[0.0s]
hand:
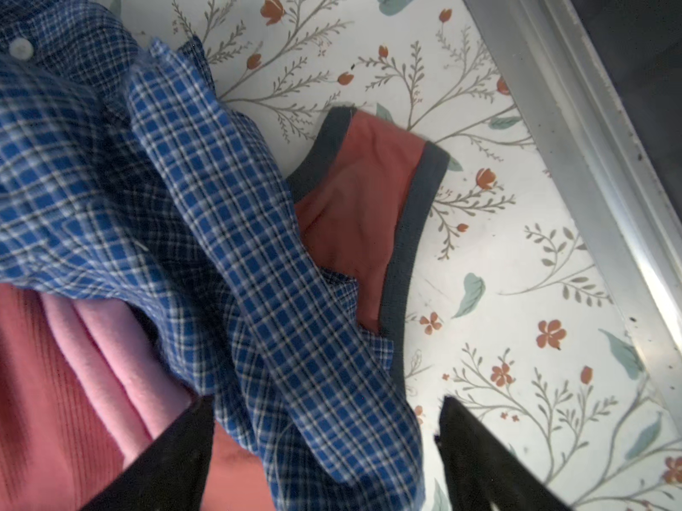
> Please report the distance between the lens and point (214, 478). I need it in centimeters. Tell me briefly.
The camera is separated from point (214, 478) by 15.1cm.
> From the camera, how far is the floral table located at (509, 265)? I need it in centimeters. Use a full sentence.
In camera coordinates, the floral table located at (509, 265) has a depth of 17.6cm.
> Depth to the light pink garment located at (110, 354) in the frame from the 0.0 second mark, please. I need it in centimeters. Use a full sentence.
The camera is separated from the light pink garment located at (110, 354) in the frame from the 0.0 second mark by 10.8cm.
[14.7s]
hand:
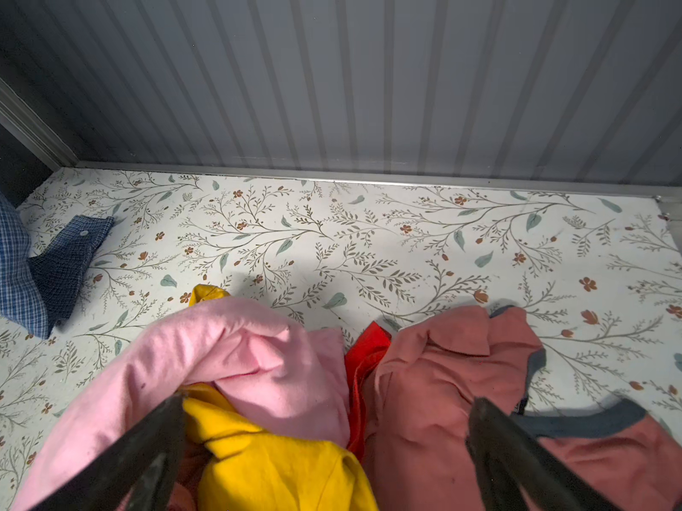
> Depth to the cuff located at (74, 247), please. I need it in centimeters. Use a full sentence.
From the lens, the cuff located at (74, 247) is about 47.7cm away.
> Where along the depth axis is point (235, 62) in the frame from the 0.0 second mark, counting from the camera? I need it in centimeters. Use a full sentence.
Judging by eye, point (235, 62) in the frame from the 0.0 second mark is 18.3cm from the camera.
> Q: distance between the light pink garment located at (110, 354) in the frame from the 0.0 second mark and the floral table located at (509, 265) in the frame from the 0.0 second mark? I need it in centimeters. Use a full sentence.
As the crow flies, the light pink garment located at (110, 354) in the frame from the 0.0 second mark to the floral table located at (509, 265) in the frame from the 0.0 second mark is 20.3cm.
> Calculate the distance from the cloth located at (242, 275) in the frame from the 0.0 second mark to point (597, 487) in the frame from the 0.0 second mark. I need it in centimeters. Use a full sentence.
Measured in 3D, the distance from the cloth located at (242, 275) in the frame from the 0.0 second mark to point (597, 487) in the frame from the 0.0 second mark is 23.1cm.
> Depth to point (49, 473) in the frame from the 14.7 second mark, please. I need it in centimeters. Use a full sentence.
Judging by eye, point (49, 473) in the frame from the 14.7 second mark is 15.0cm from the camera.
